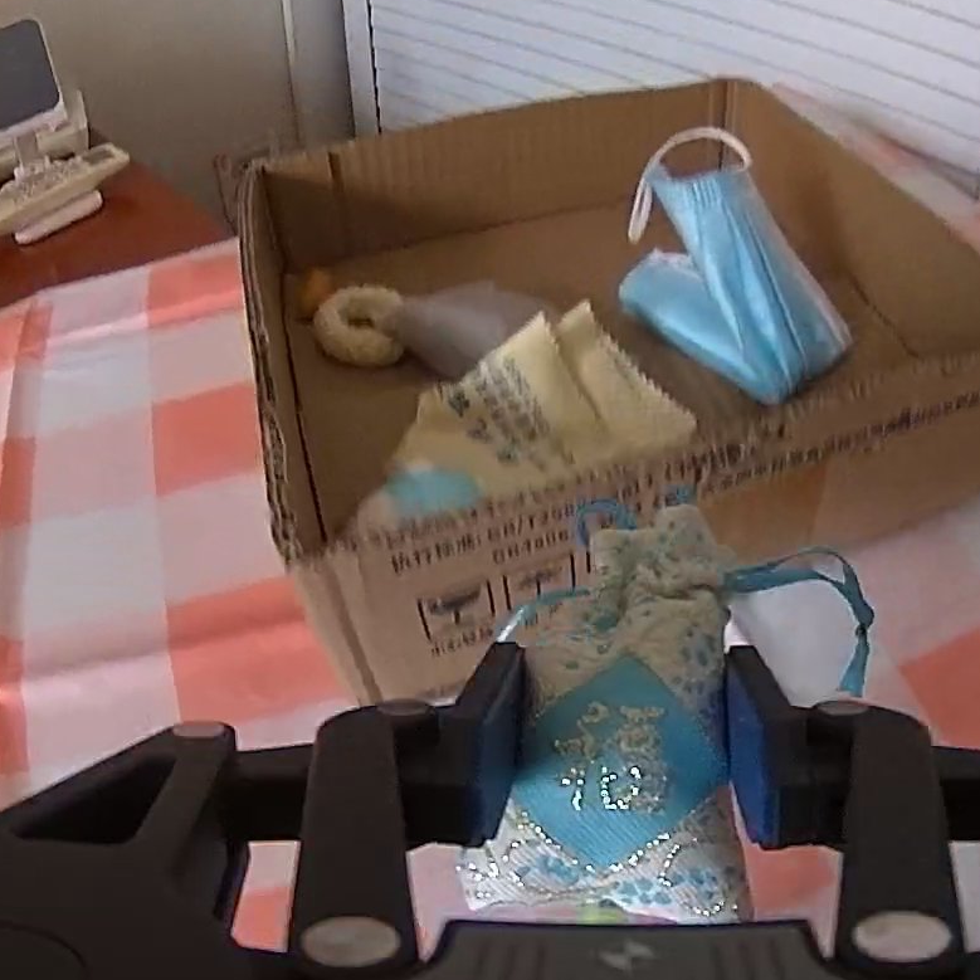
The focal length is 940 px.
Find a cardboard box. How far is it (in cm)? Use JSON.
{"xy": [639, 479], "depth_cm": 24.7}
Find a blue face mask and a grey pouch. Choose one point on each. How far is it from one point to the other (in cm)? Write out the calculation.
Blue face mask: at (735, 303), depth ≈ 33.4 cm
Grey pouch: at (458, 325), depth ≈ 34.7 cm
Gap in the image plane ≈ 10.2 cm
Depth gap = 34.7 − 33.4 = 1.3 cm
Distance = √(gap in the image plane² + depth gap²) = √(10.2² + 1.3²) = 10.3 cm
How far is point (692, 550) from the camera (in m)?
0.156
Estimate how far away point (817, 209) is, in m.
0.425
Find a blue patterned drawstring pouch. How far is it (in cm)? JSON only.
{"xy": [639, 708], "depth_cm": 13.2}
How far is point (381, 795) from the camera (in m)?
0.082
